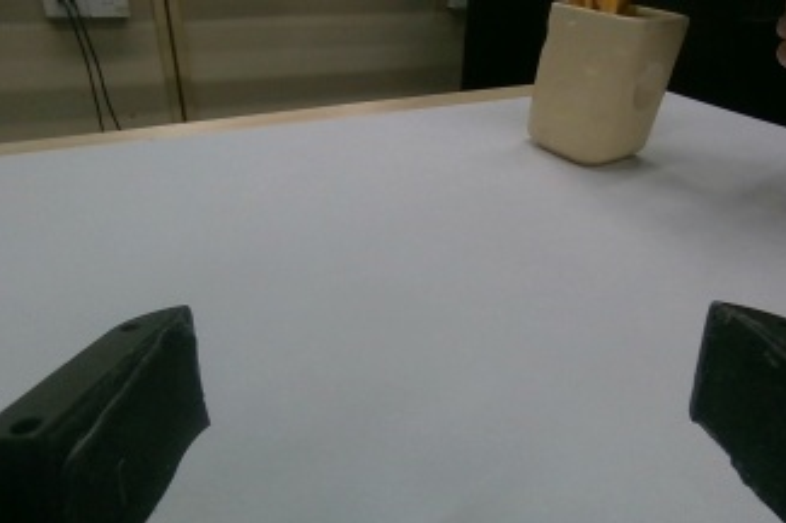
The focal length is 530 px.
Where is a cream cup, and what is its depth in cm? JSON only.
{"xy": [603, 78], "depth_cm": 37.9}
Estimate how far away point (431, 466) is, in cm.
18.3
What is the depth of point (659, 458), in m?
0.19
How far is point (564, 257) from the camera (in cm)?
30.3
